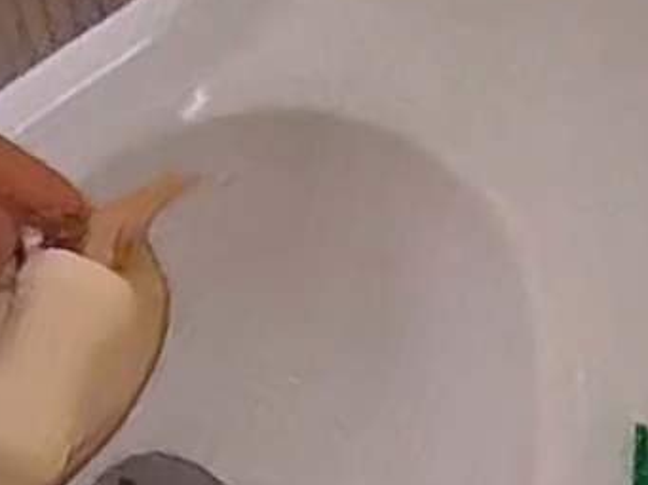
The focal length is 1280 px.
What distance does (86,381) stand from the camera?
50.9cm

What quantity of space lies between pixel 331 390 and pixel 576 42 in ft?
0.784

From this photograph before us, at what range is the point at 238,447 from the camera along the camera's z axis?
73.7 cm

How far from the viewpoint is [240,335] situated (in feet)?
2.441

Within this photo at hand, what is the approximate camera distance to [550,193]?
71.2 cm

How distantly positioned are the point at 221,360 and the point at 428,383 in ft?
0.396

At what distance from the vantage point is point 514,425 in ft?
2.351

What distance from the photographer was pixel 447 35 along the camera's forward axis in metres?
0.724

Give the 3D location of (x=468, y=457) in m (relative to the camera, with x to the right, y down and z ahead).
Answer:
(0.081, 0.121, 0.721)

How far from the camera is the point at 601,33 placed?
699 millimetres

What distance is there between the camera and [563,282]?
711mm

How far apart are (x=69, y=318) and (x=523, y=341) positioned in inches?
11.63

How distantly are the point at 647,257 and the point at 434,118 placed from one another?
13.9cm

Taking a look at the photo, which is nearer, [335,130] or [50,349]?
[50,349]

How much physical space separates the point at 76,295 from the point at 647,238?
1.083 ft

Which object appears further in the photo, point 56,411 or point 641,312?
point 641,312

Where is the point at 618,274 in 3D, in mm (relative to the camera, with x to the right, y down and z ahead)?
(161, 18, 703)

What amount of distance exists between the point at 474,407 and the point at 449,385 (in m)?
0.019

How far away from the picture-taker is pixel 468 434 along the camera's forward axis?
72.3 cm

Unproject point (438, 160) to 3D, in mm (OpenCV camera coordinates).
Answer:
(64, -46, 718)

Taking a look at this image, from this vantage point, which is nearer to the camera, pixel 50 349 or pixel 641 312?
pixel 50 349
